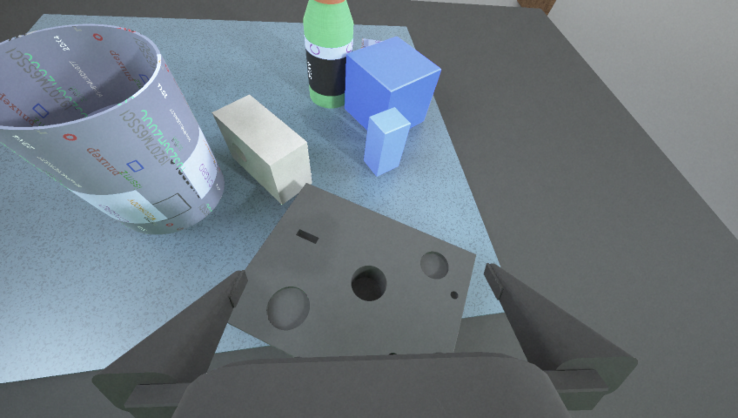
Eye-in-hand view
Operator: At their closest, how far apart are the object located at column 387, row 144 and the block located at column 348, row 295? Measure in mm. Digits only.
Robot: 51
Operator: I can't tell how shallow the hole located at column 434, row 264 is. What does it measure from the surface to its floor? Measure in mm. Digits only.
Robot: 4
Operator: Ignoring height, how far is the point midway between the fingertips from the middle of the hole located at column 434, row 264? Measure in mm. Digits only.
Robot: 55
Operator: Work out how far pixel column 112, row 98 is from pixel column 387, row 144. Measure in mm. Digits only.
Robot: 193
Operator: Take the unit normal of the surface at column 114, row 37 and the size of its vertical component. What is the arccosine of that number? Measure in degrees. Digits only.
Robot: 90
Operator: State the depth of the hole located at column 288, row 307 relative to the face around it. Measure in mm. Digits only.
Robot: 3
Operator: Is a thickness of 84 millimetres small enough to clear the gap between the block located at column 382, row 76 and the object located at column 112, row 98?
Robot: Yes.
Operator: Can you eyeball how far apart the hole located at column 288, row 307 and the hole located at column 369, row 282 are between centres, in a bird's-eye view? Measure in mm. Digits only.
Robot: 49
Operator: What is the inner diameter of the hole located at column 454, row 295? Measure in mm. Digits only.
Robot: 5
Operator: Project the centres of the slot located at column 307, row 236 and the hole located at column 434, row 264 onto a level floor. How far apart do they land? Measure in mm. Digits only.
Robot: 86
